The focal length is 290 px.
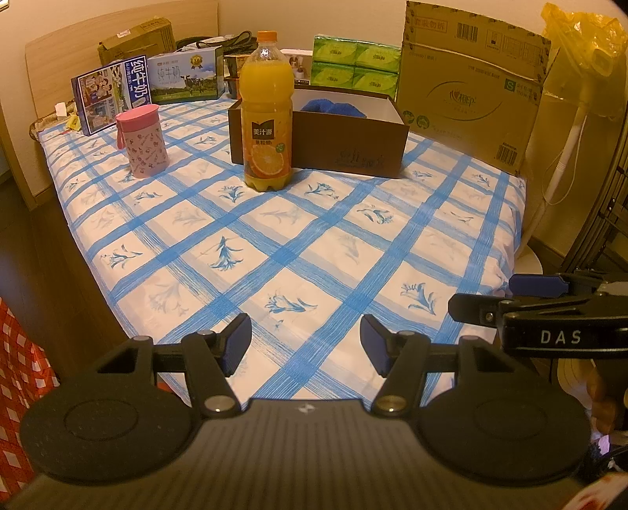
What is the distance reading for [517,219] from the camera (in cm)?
51.8

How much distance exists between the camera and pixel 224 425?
5.1 cm

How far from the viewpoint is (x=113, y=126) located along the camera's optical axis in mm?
782

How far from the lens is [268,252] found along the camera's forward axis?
394mm

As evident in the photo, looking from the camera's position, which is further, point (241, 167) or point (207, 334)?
point (241, 167)

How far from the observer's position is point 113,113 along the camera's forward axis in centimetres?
77.2

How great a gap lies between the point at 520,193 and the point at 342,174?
47.1 cm

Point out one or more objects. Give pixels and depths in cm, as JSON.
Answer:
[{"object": "open brown box", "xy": [353, 153], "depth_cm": 53.2}, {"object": "bed", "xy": [314, 243], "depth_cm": 40.9}]

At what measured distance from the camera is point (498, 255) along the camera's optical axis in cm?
40.5

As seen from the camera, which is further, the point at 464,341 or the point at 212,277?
the point at 212,277

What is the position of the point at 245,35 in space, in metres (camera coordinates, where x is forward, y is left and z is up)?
(1.444, 0.380, 1.333)

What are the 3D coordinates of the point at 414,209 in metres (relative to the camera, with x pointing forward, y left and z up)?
(0.476, -0.184, 0.068)

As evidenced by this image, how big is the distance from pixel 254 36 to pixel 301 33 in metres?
0.36

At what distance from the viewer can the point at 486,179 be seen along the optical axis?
59.9 cm

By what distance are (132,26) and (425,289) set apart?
1913 millimetres

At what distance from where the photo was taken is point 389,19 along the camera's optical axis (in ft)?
3.29

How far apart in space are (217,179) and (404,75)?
592 mm

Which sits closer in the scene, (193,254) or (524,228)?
(193,254)
